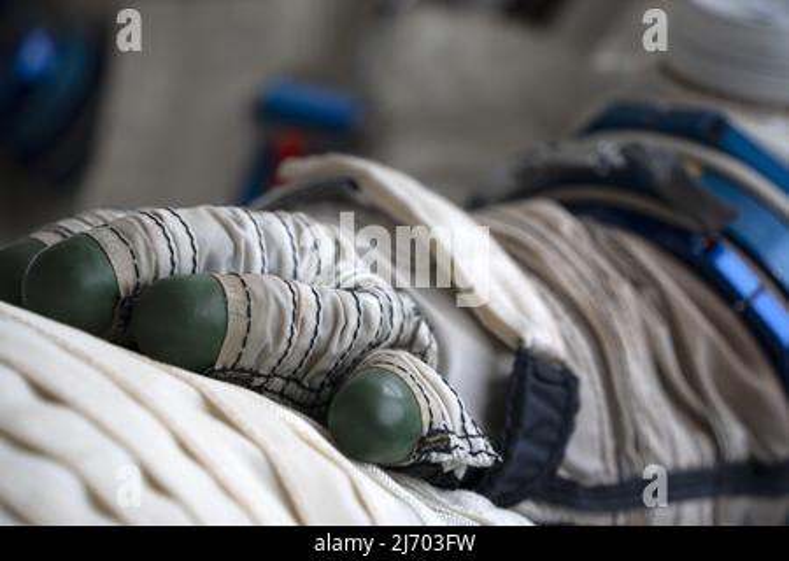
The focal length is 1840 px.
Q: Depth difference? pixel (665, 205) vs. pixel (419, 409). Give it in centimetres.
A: 17.3 cm
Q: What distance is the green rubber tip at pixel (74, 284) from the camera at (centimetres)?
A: 48.6 cm
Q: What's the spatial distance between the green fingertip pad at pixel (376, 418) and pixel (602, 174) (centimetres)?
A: 22.9 cm
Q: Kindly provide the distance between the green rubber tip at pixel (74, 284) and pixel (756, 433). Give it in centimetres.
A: 26.7 cm
